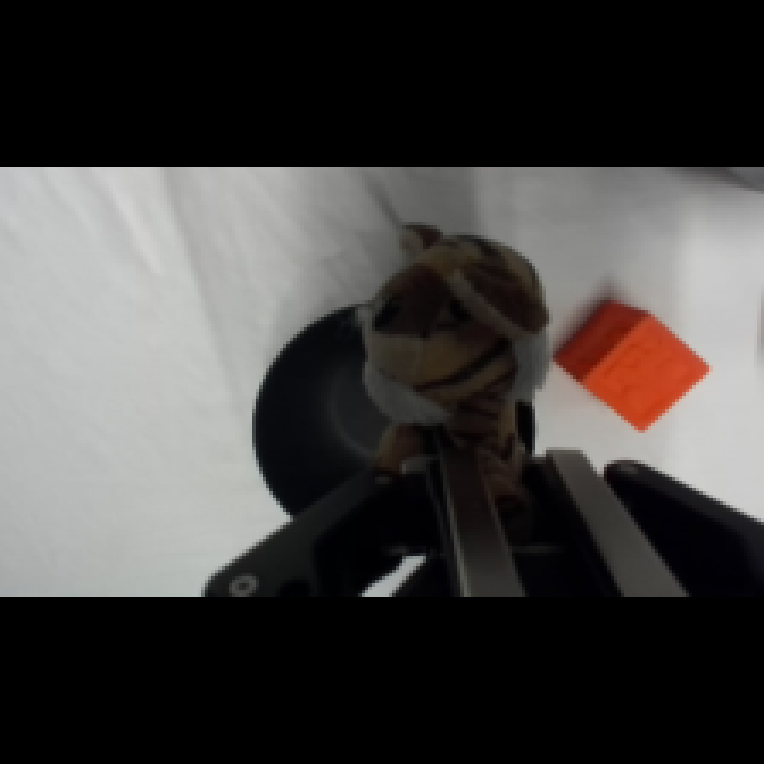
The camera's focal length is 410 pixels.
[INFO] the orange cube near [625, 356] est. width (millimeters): 68
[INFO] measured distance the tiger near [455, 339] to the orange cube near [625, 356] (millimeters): 181
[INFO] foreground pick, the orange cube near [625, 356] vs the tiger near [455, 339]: tiger
